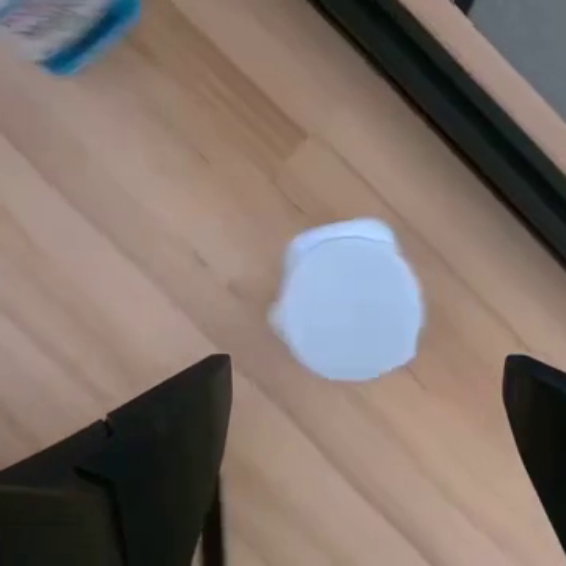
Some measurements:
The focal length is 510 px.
fingertip advance needed to reach the white cap at pixel (x=348, y=312): 0.03 meters
the white bottle at pixel (x=57, y=30) side-to-side offset relative to the gripper: left by 0.11 meters
end effector to the white bottle at pixel (x=57, y=30) axial: 0.11 meters
